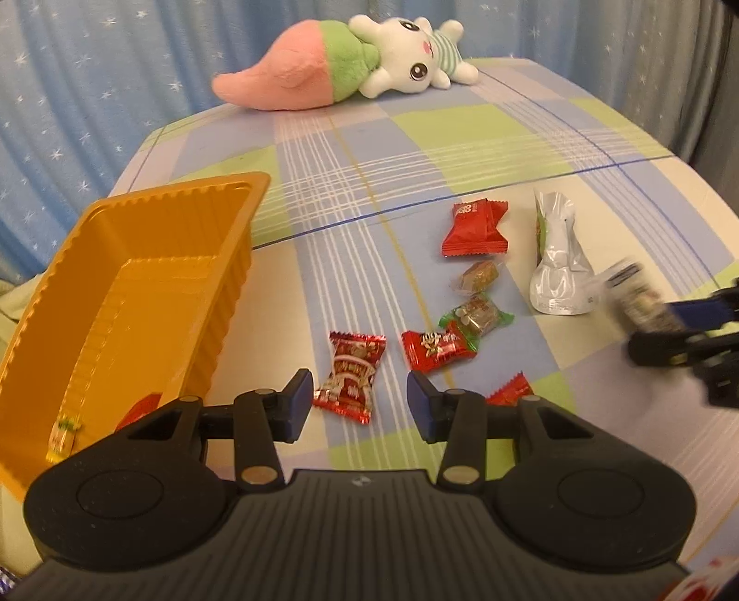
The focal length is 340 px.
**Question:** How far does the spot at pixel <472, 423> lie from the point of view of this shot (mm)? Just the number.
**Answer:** 79

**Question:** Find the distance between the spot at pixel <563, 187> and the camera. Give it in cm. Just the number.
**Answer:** 28.5

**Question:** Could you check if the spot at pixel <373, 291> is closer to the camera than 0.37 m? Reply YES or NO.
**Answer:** YES

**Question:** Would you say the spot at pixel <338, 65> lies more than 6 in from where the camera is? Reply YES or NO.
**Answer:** YES

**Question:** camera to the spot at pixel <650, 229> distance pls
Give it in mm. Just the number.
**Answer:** 241

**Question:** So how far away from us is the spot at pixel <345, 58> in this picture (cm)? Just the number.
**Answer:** 36.4

